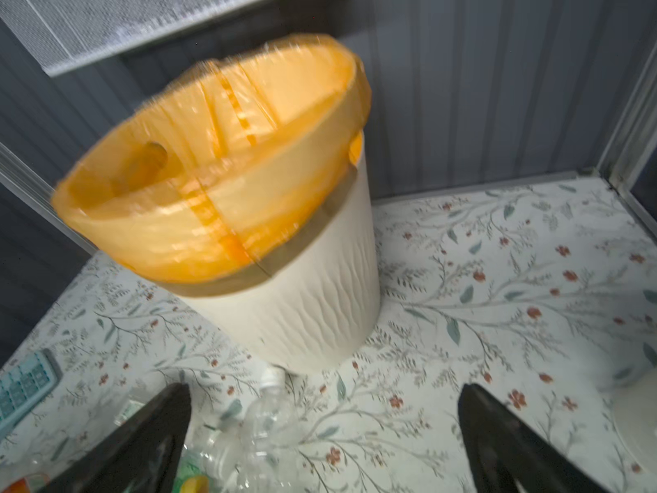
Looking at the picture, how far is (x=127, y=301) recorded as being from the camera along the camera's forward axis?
56.7 centimetres

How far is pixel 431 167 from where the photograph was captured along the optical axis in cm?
52.6

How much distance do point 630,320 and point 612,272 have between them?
6.2 centimetres

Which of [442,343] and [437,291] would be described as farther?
[437,291]

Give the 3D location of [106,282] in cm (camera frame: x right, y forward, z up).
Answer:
(-50.9, 62.9, -7.7)

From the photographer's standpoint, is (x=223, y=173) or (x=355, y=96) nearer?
(x=223, y=173)

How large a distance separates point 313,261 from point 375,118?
13.43 inches

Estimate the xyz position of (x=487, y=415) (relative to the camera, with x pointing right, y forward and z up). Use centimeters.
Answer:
(4.6, 8.1, -4.5)

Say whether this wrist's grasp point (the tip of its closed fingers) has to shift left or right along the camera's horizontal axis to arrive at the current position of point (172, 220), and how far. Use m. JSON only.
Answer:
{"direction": "left", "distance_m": 0.084}

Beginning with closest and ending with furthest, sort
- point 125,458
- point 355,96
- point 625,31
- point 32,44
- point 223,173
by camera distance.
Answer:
point 125,458
point 223,173
point 355,96
point 32,44
point 625,31

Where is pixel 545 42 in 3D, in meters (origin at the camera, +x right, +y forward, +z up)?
(0.291, 0.369, 0.257)

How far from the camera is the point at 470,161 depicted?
508mm

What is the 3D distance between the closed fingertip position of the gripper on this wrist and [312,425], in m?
0.289

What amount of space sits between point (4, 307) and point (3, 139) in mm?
345

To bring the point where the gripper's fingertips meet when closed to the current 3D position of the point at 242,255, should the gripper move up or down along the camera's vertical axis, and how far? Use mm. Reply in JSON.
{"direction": "up", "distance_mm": 43}

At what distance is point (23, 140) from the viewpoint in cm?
57.9

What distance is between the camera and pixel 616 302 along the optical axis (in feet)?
1.098

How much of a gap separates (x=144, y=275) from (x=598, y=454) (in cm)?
41.5

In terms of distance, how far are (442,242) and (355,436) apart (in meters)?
0.294

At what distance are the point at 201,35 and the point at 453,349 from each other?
54.3 cm

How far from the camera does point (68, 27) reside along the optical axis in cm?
30.0

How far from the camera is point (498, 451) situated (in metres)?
0.077

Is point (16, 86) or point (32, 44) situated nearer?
point (32, 44)

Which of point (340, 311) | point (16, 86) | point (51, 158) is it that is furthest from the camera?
point (51, 158)

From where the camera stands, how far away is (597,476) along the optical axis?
25.4cm

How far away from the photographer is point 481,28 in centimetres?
36.5

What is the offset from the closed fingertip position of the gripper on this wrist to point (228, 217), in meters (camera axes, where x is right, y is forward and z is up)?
(-0.055, 0.064, 0.064)
